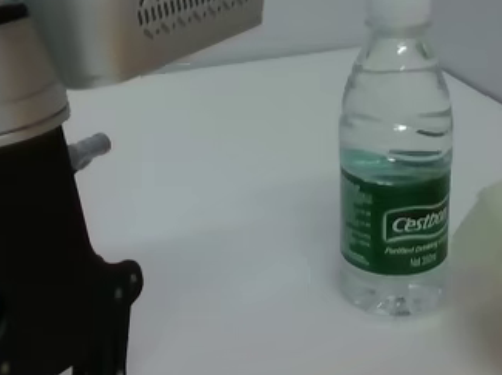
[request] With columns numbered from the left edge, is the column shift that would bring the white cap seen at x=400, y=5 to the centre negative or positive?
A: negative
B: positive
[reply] A
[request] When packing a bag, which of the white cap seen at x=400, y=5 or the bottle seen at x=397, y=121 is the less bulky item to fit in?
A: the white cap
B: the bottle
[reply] A
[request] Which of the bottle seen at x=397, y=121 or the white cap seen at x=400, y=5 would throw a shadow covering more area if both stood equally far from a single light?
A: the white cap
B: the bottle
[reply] B
